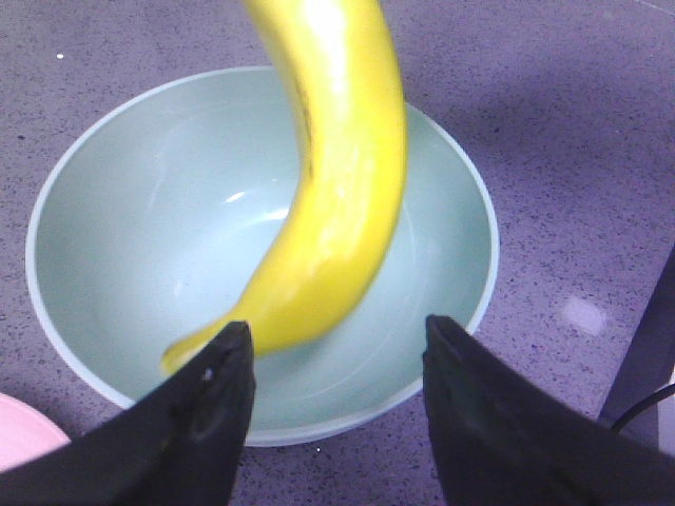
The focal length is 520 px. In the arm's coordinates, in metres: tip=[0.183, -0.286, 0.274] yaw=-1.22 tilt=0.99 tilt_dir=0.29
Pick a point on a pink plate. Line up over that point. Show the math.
Pink plate: at (29, 434)
Where the gripper would land: (292, 502)
Error right in the image ≈ -0.120 m
Error up in the image ≈ 0.022 m
Image right, in the arm's axes = (cos(yaw), sin(yaw)) = (cos(-1.22), sin(-1.22)) = (0.344, -0.939)
Image up, in the arm's axes = (-sin(yaw), cos(yaw)) = (0.939, 0.344)
Move = error right × image right + error up × image up = -0.120 × (0.344, -0.939) + 0.022 × (0.939, 0.344) = (-0.021, 0.120) m
New position = tip + move = (0.183, -0.286) + (-0.021, 0.120) = (0.162, -0.166) m
Distance to move = √((-0.021)² + 0.120²) = 0.122 m
Already lined up (within 0.02 m)? 0.122 ≥ 0.02, so no
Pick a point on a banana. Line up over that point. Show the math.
Banana: at (331, 52)
Where the gripper would land: (292, 502)
Error right in the image ≈ -0.005 m (measured in the arm's xy plane; from this camera angle, the point appears right of the landing spot)
Error up in the image ≈ 0.098 m
Image right, in the arm's axes = (cos(yaw), sin(yaw)) = (cos(-1.22), sin(-1.22)) = (0.344, -0.939)
Image up, in the arm's axes = (-sin(yaw), cos(yaw)) = (0.939, 0.344)
Move = error right × image right + error up × image up = -0.005 × (0.344, -0.939) + 0.098 × (0.939, 0.344) = (0.090, 0.038) m
New position = tip + move = (0.183, -0.286) + (0.090, 0.038) = (0.273, -0.248) m
Distance to move = √(0.090² + 0.038²) = 0.098 m
Already lined up (within 0.02 m)? 0.098 ≥ 0.02, so no
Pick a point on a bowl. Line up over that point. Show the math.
Bowl: at (160, 210)
Where the gripper would land: (292, 502)
Error right in the image ≈ -0.084 m
Error up in the image ≈ 0.135 m
Image right, in the arm's axes = (cos(yaw), sin(yaw)) = (cos(-1.22), sin(-1.22)) = (0.344, -0.939)
Image up, in the arm's axes = (-sin(yaw), cos(yaw)) = (0.939, 0.344)
Move = error right × image right + error up × image up = -0.084 × (0.344, -0.939) + 0.135 × (0.939, 0.344) = (0.098, 0.125) m
New position = tip + move = (0.183, -0.286) + (0.098, 0.125) = (0.281, -0.161) m
Distance to move = √(0.098² + 0.125²) = 0.159 m
Already lined up (within 0.02 m)? 0.159 ≥ 0.02, so no
